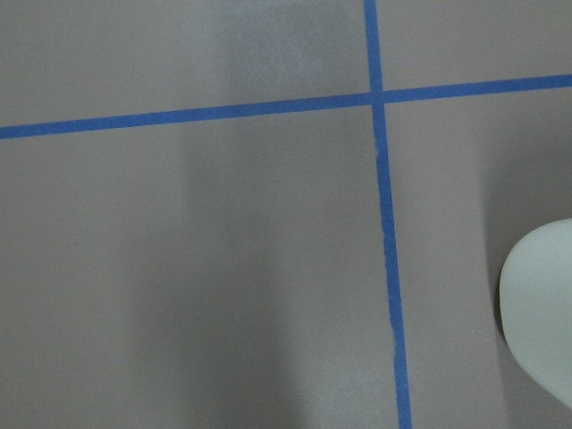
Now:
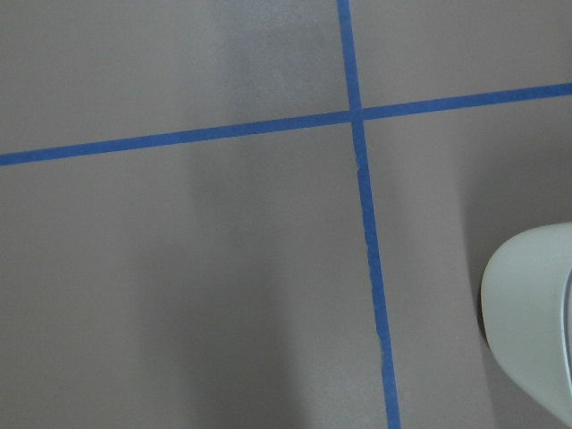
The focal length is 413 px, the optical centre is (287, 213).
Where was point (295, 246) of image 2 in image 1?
[309, 232]
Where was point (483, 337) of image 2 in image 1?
[500, 330]
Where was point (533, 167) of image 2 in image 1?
[558, 158]
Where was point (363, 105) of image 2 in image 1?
[384, 88]
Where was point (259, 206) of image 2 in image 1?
[273, 190]
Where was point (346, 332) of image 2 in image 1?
[359, 321]
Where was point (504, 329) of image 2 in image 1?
[525, 324]
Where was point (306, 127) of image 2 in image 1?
[324, 108]
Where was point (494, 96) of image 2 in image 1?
[521, 82]
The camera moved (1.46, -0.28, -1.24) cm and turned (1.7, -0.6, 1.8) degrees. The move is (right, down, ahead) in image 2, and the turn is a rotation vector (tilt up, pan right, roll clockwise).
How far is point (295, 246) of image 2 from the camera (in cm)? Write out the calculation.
Same point in image 1: (309, 232)
Lens distortion: small
Corrected for the turn = (309, 232) rotated by (-1.7, 0.6, -1.8) degrees = (314, 244)
Parallax in x = 314 - 295 = 19 px
Pixels from centre = 314 - 287 = 27 px
Depth = (focal length * move right - pixels from centre * move ahead) / parallax = (413 * 1.46 - 27 * (-1.24)) / 19 = (602.98 - (-33.48)) / 19 = 636.46 / 19 = 33.5 cm
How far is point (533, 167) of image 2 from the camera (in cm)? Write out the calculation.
Same point in image 1: (558, 158)
Lens distortion: small
Corrected for the turn = (558, 158) rotated by (-1.7, 0.6, -1.8) degrees = (561, 162)
Parallax in x = 561 - 533 = 28 px
Pixels from centre = 561 - 287 = 274 px
Depth = (focal length * move right - pixels from centre * move ahead) / parallax = (413 * 1.46 - 274 * (-1.24)) / 28 = (602.98 - (-339.76)) / 28 = 942.74 / 28 = 33.7 cm
